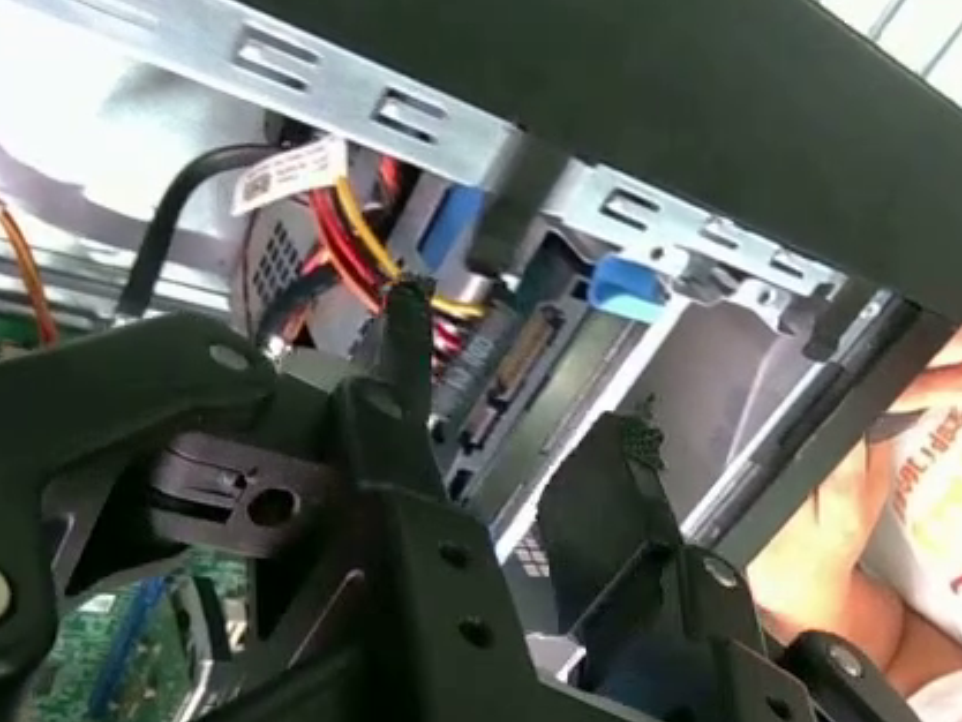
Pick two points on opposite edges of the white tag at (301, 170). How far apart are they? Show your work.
Real size: about 2.3 cm
Opposite edges: (236, 193), (345, 155)
Size in pixels = sqrt((345 - 236)^2 + (193 - 155)^2) = 115 px
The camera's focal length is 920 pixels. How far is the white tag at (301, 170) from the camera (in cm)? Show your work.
Distance = focal length * real size / size in pixels = 920 * 2.3 / 115 = 18.4 cm
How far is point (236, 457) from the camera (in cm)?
9.8
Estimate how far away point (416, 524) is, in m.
0.090
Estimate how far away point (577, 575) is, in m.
0.133
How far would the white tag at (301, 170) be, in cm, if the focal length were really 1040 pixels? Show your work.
Distance = focal length * real size / size in pixels = 1040 * 2.3 / 115 = 20.8 cm
